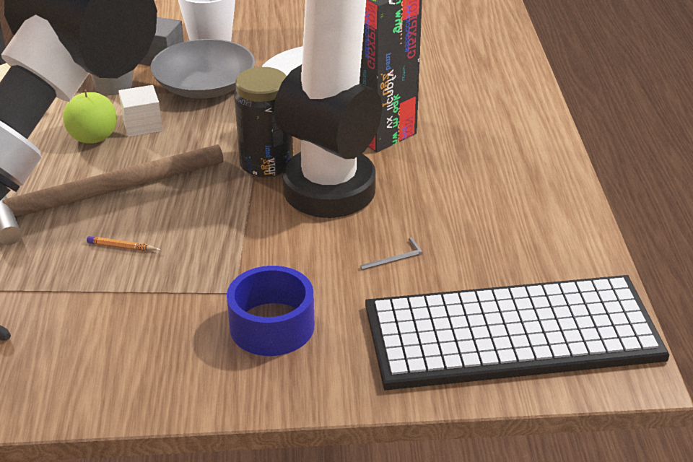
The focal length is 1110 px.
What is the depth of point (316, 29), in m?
1.247
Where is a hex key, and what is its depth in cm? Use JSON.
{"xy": [395, 258], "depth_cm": 129.2}
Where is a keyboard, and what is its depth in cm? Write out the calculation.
Pixel: (511, 332)
Edges: (374, 344), (650, 317)
Apparent size = sqrt((650 - 374)^2 + (344 - 317)^2) = 277 px
Actual size: about 30.1 cm
Distance = focal length * actual size / apparent size = 1110 * 30.1 / 277 = 120.6 cm
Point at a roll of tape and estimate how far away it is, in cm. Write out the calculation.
Pixel: (269, 291)
Edges: (269, 265), (272, 355)
Apparent size = sqrt((272 - 269)^2 + (355 - 265)^2) = 90 px
Actual size: about 10.2 cm
Distance = focal length * actual size / apparent size = 1110 * 10.2 / 90 = 125.8 cm
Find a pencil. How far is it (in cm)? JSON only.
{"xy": [120, 244], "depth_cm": 131.0}
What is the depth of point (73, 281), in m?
1.267
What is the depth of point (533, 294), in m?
1.222
